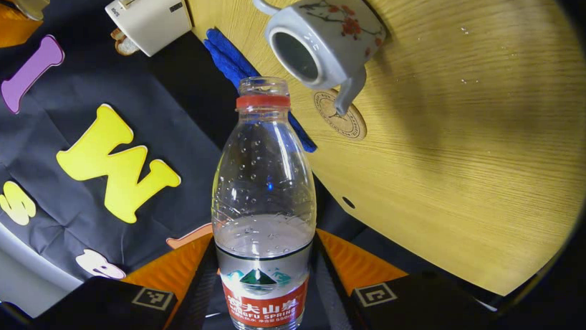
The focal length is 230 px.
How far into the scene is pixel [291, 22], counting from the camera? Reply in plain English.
Looking through the camera, pixel [291, 22] is about 3.5 inches away.
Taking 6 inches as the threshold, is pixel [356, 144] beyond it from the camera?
Yes
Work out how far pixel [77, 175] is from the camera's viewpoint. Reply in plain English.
Pixel [77, 175] lies at roughly 18.4 inches from the camera.
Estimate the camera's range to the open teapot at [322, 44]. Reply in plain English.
The open teapot at [322, 44] sits 3.6 inches from the camera.
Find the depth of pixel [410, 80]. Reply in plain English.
Pixel [410, 80] has a depth from the camera of 5.2 inches.
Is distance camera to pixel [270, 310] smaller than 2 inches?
No
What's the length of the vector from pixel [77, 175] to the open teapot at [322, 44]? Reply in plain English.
The real-world distance between pixel [77, 175] and the open teapot at [322, 44] is approximately 30.3 inches.
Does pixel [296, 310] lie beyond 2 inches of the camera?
Yes
